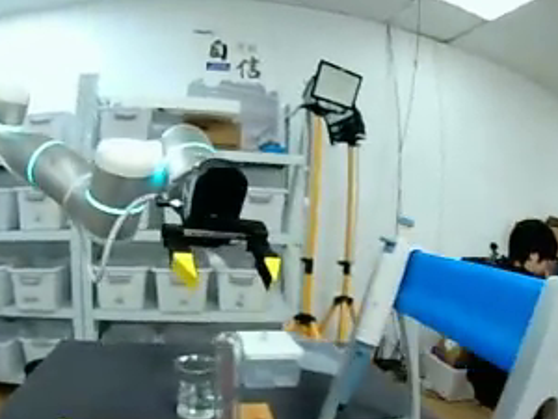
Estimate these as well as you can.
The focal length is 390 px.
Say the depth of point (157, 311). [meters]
about 1.892 m
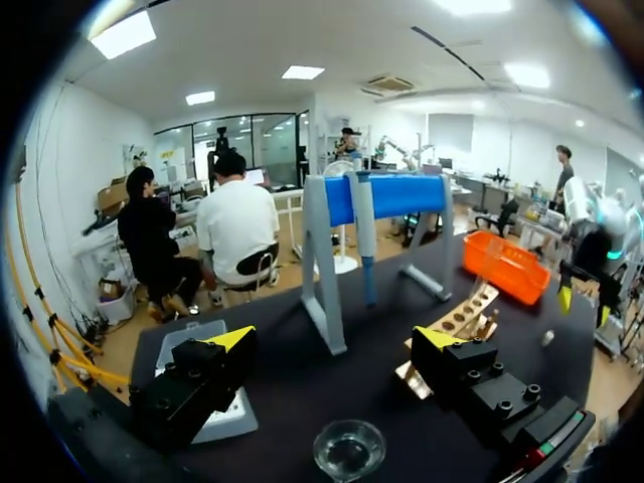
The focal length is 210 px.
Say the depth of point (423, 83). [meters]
about 2.796 m
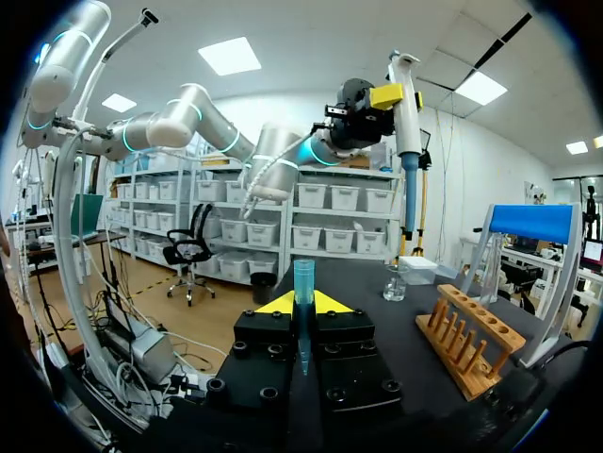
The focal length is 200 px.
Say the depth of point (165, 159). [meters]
about 2.153 m
